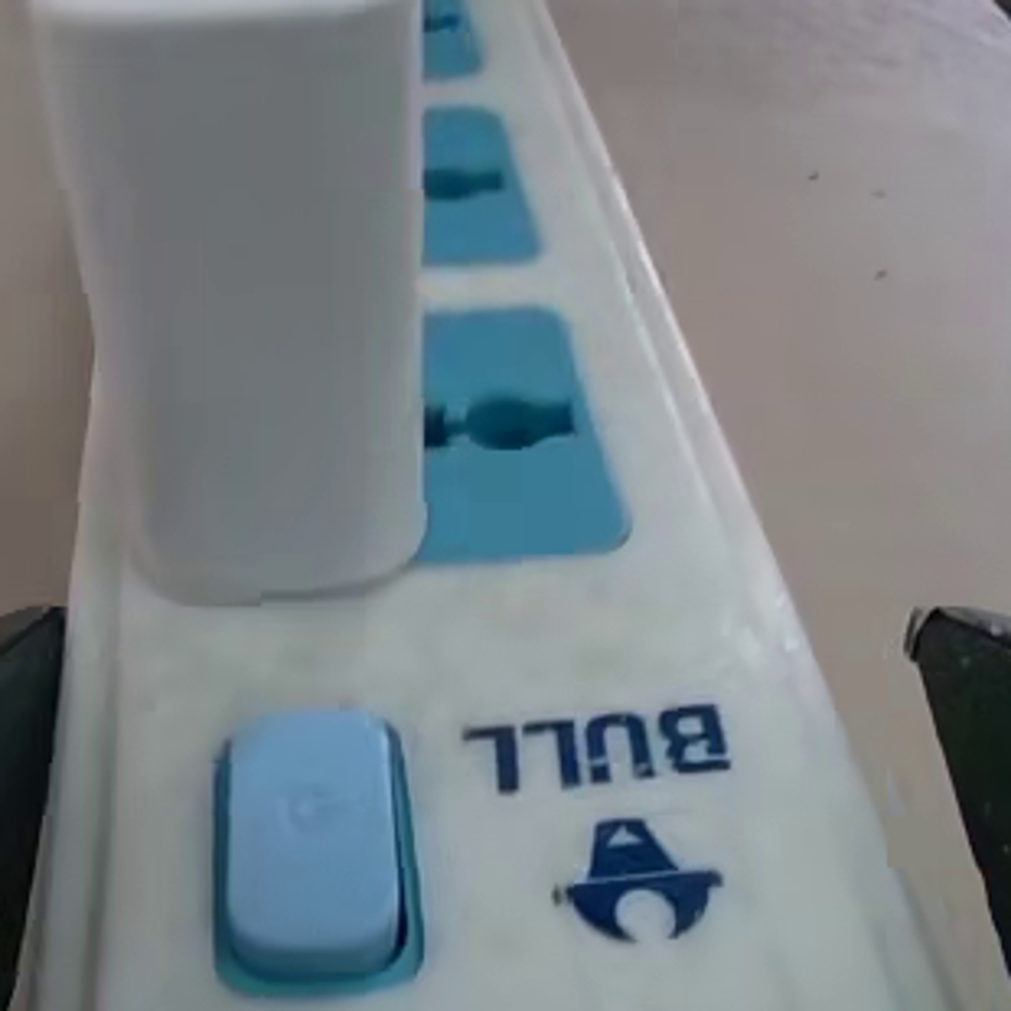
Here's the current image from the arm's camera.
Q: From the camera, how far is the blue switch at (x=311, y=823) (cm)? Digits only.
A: 8.4
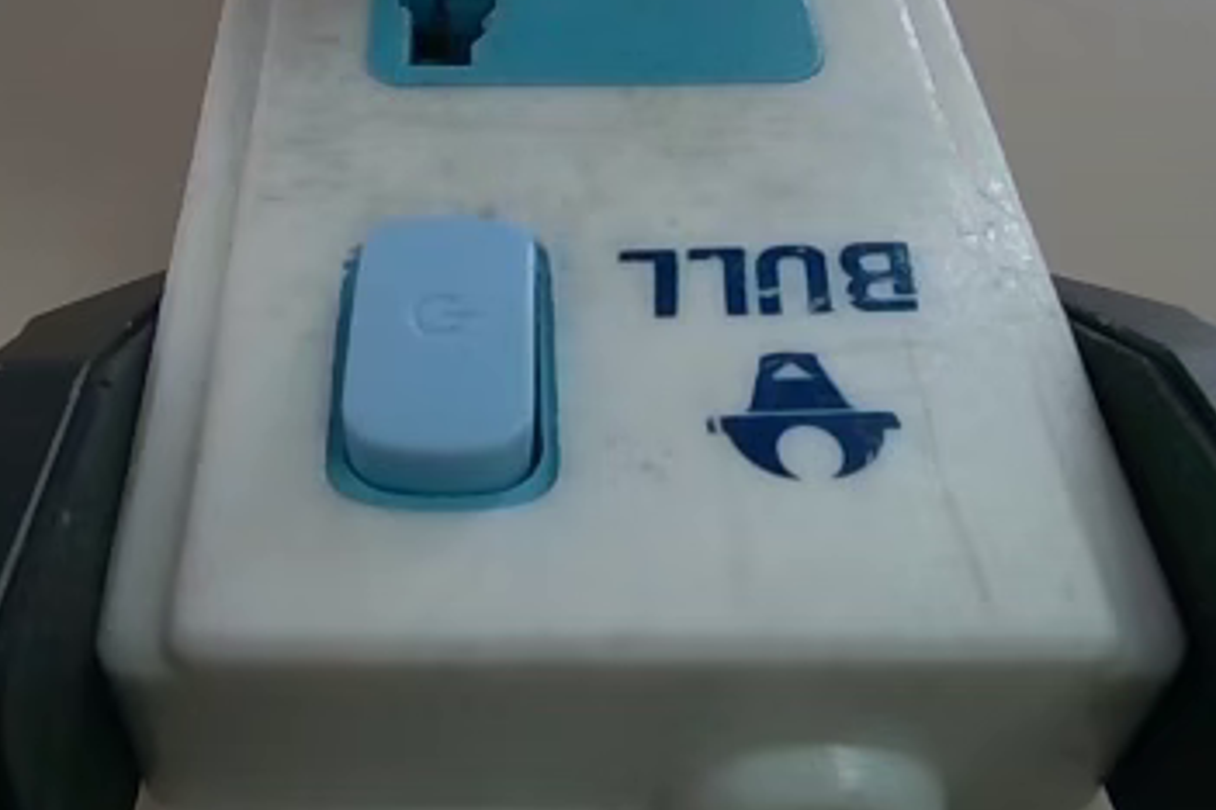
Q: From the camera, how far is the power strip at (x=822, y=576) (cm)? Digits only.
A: 7.3
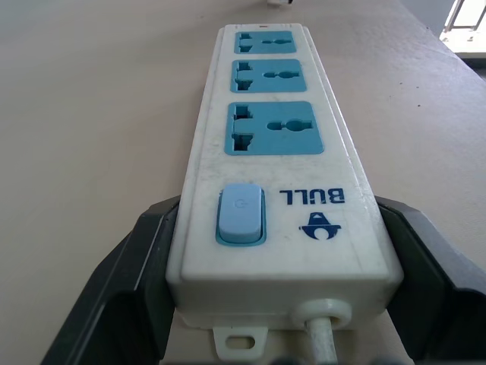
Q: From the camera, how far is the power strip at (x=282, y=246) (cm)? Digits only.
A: 7.5
